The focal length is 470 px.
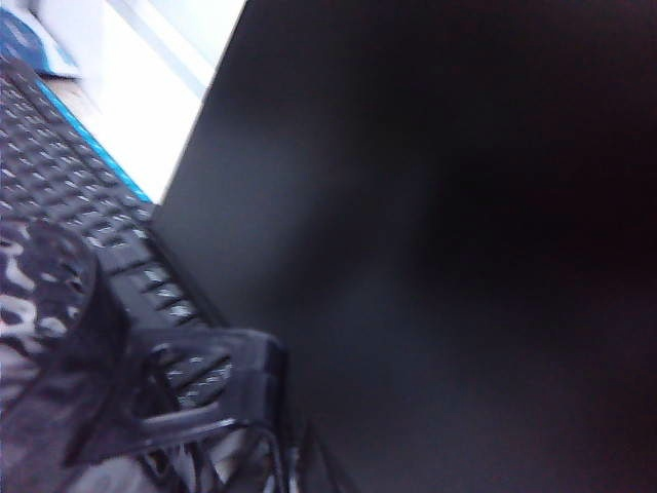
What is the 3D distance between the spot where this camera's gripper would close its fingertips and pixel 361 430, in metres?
0.171

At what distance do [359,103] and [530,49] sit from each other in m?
0.071

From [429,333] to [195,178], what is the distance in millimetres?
165

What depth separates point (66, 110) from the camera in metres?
0.483

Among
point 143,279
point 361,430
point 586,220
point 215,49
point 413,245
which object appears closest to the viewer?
point 586,220

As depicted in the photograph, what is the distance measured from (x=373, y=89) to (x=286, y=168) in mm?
62

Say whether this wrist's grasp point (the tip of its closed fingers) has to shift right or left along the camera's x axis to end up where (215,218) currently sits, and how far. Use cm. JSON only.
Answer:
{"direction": "left", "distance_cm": 6.3}

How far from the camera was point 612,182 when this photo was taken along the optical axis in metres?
0.158

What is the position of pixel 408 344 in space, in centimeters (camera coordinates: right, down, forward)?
(3.5, 4.7, 22.2)

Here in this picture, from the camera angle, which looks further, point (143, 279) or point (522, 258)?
point (143, 279)

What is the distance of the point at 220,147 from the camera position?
0.263 meters

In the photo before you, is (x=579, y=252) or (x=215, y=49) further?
(x=215, y=49)

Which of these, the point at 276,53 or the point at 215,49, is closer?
the point at 276,53

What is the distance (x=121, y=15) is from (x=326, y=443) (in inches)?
20.77

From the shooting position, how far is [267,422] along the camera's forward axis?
0.271 feet

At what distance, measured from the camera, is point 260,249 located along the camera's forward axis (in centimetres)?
26.5

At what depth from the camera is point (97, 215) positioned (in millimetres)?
414

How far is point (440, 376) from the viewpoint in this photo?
0.215 meters

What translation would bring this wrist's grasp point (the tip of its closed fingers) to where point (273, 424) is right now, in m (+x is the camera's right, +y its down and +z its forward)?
(-0.002, -0.005, -0.013)

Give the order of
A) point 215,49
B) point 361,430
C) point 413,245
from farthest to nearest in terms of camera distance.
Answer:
point 215,49 → point 361,430 → point 413,245

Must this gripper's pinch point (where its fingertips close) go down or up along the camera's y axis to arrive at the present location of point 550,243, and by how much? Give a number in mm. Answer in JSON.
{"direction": "up", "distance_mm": 38}

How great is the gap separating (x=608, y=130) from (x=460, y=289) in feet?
0.264

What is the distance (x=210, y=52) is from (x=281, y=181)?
0.320 meters

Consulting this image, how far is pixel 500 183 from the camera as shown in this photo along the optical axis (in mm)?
179

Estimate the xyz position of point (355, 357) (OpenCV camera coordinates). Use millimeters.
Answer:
(11, 59, 243)

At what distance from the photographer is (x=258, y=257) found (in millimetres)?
268

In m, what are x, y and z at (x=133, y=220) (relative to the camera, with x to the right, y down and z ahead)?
(-0.185, -0.023, 0.433)
